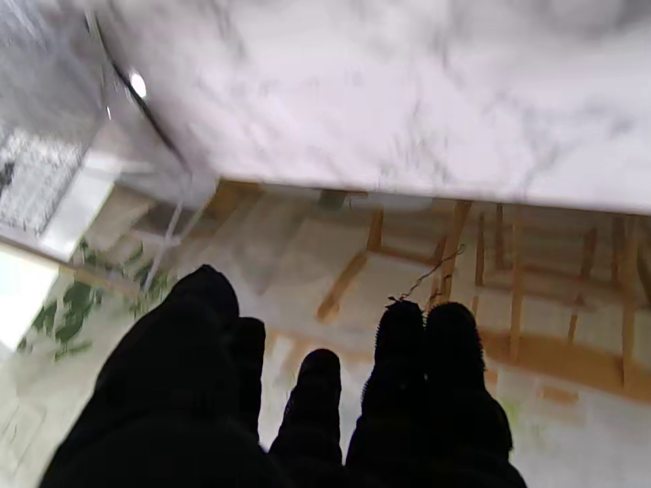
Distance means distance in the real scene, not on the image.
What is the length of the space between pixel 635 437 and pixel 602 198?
29.5 cm

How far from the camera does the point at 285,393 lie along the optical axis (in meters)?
0.534

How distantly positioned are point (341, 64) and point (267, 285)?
0.468m

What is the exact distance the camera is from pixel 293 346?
577 mm

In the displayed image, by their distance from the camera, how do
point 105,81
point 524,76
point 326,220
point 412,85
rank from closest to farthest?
point 524,76, point 412,85, point 105,81, point 326,220

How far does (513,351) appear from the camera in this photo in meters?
0.501

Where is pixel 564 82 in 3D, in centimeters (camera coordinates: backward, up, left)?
(-22.3, 9.1, -13.3)

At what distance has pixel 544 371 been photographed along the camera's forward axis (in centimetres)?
47.8

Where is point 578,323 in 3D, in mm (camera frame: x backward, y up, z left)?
(-509, -105, -329)

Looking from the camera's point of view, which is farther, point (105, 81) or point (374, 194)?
point (374, 194)

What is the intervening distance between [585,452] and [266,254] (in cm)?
53.5

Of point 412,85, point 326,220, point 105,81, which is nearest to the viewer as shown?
point 412,85

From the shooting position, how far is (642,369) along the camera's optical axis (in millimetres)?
460

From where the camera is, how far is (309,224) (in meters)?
0.736

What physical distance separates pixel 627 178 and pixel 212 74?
0.319 meters

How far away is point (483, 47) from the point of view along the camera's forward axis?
0.216 m

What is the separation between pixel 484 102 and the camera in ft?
0.831

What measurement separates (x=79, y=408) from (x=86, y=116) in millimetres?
560

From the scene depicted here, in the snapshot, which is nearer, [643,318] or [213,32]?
[213,32]

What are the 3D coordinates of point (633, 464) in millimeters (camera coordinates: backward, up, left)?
(-404, -233, -324)

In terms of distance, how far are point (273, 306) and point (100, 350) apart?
0.381 metres

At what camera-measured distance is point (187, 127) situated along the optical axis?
0.391 metres

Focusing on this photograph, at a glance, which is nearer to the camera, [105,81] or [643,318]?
[105,81]
